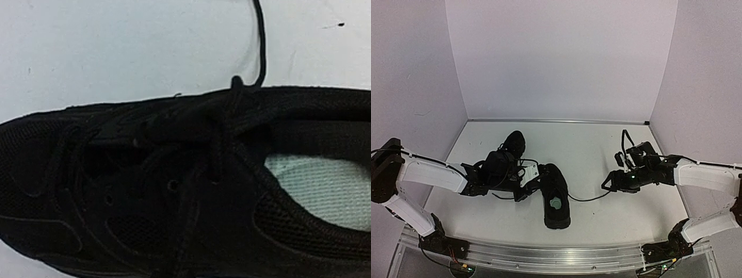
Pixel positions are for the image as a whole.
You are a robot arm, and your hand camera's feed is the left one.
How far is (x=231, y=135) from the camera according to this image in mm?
111

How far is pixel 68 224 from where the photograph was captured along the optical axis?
0.147 meters

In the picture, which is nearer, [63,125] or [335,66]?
[63,125]

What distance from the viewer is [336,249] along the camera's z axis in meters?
0.106

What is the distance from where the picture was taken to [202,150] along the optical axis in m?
0.115

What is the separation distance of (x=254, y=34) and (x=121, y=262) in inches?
7.18

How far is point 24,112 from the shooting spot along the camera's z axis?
26.3cm

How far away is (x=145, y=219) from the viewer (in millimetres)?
130

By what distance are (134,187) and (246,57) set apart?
0.151 m

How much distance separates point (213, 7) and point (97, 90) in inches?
4.33

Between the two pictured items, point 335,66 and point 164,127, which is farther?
point 335,66

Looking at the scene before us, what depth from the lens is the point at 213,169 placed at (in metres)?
0.112

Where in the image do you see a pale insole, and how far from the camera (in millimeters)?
(361, 191), 148 millimeters

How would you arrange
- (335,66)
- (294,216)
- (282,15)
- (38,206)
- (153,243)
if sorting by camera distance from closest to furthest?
1. (294,216)
2. (153,243)
3. (38,206)
4. (335,66)
5. (282,15)

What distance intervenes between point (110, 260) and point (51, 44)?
0.208m

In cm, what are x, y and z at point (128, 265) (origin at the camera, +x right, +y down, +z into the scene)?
(-2.3, 5.3, 14.4)

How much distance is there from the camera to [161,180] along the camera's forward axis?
12.2 cm

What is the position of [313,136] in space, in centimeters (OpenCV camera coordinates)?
(5.7, 0.0, 15.5)
